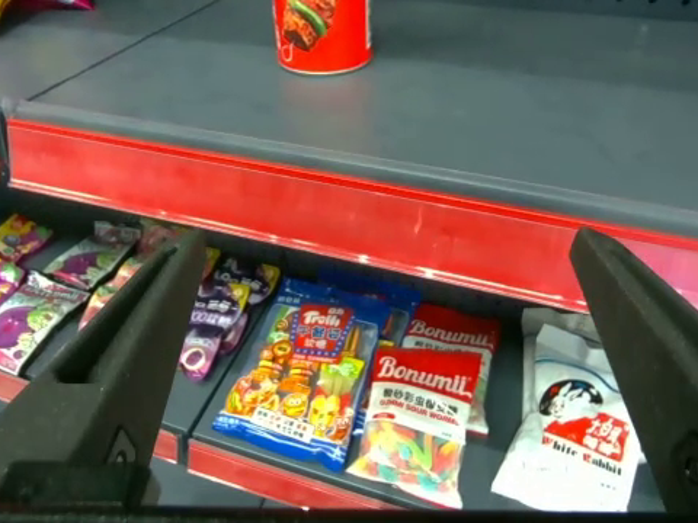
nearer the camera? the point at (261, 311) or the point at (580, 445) The point at (580, 445), it seems.
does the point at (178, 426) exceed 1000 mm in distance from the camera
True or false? False.
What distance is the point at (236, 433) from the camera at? About 555 mm from the camera.
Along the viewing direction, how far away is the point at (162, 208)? Its depth is about 260 mm.
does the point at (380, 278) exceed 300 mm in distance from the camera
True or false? True.
